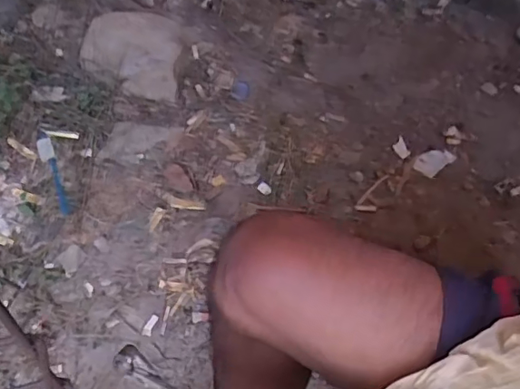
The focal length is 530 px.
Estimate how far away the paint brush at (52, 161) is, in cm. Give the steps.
Opposite edges: (40, 133), (67, 215)
Actual span across the line of sight ≈ 15.2 cm
Span in pixels = sqrt((67 - 40)^2 + (215 - 133)^2) = 86 px
Distance = focal length * actual span / span in pixels = 530 * 15.2 / 86 = 93.7 cm
